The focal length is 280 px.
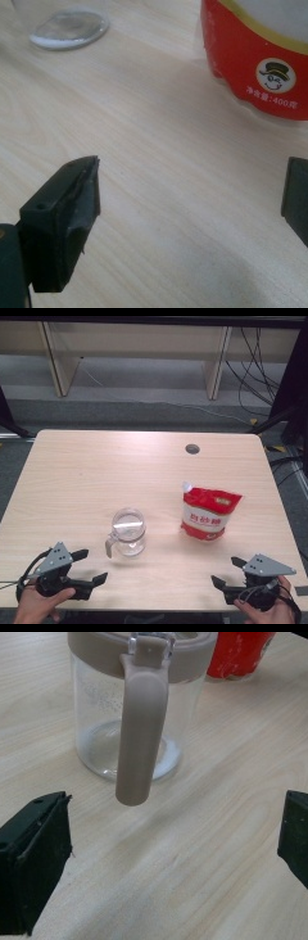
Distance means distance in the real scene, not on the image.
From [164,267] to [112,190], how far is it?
54 mm

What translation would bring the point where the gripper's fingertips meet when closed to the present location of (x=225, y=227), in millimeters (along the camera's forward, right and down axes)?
(32, 24, 30)

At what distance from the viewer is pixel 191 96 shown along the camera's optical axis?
20.4 centimetres

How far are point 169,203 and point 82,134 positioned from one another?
0.261 feet

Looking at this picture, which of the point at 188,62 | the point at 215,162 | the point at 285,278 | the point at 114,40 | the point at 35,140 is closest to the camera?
the point at 285,278

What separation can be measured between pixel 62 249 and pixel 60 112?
156 mm

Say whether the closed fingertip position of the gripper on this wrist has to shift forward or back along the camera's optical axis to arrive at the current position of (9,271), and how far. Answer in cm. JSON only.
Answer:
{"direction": "back", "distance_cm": 5.8}

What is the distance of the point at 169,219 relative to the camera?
149 mm

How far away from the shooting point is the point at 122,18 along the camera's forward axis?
0.916ft

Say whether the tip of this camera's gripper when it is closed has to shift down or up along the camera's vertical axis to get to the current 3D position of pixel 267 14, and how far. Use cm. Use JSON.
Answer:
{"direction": "up", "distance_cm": 7.7}

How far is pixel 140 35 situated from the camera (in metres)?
0.26

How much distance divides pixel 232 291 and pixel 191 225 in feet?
0.12

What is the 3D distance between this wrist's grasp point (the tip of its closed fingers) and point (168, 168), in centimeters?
5.7

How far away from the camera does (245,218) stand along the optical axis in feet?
0.48

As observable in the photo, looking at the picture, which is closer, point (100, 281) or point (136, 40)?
point (100, 281)

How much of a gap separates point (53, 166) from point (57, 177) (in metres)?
0.10

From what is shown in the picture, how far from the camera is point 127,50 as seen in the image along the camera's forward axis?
24.6 cm

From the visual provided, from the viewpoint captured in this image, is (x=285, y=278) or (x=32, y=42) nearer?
(x=285, y=278)

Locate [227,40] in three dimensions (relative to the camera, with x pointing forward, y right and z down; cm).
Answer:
(16.5, 4.4, -6.8)

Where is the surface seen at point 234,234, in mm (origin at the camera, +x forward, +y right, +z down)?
(141, 41, 41)

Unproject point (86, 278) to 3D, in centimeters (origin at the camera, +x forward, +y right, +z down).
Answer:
(13.4, -3.2, 6.0)

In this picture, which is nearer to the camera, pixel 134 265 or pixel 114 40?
pixel 134 265

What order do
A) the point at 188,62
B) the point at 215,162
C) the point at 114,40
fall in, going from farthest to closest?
the point at 114,40, the point at 188,62, the point at 215,162

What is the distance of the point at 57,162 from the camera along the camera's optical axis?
0.590 ft

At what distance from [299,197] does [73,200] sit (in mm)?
70

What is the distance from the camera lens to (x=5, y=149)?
0.19 m

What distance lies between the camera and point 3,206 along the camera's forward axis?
16.5 cm
